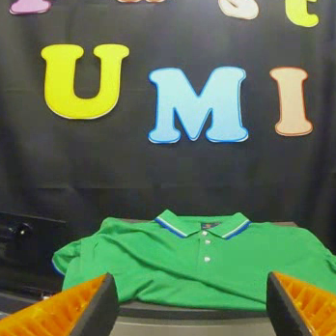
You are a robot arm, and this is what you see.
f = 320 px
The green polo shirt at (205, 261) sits 42.5cm from the camera.
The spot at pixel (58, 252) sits 44.9cm from the camera.
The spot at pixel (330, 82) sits 108.9cm from the camera.
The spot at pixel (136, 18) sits 104.4cm from the camera.
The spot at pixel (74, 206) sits 109.4cm from the camera.
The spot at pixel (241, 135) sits 109.9cm from the camera.
